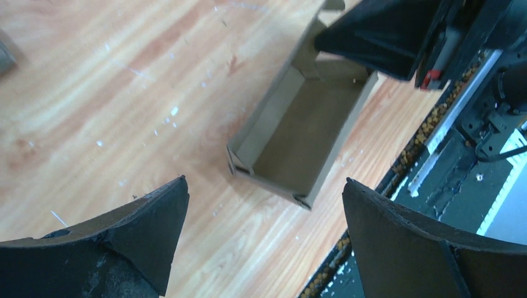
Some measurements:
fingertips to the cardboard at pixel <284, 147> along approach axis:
3.3 inches
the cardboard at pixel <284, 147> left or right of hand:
right
